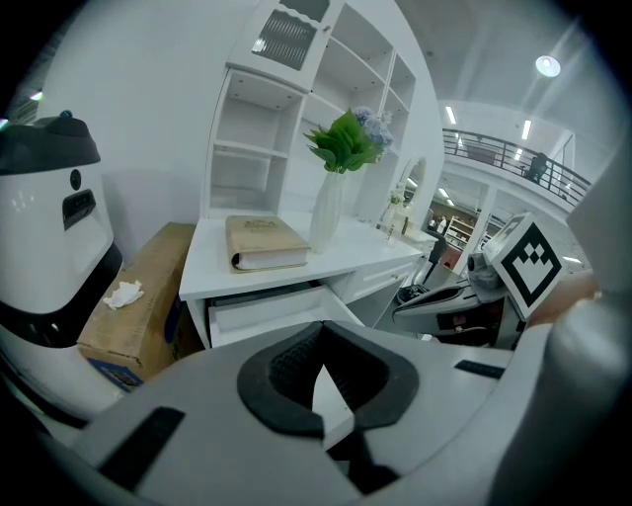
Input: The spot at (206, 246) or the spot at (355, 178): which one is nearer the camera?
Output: spot at (206, 246)
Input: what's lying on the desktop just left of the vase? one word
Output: Book
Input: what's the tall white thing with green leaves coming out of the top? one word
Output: Vase
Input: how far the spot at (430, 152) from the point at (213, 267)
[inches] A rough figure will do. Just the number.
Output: 94
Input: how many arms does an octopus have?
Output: An octopus has eight arms.
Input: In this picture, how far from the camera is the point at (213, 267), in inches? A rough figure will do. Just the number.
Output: 10
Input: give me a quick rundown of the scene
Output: A gripper is in front of a white desk with an open drawer and shelving above it. A thick tan book and a white vase of flowers sit on the desktop, and a cardboard box with a crumpled white tissue on it is to the left beside a black-and-white machine. A larger indoor space with an upper-level railing shows in the background on the right.
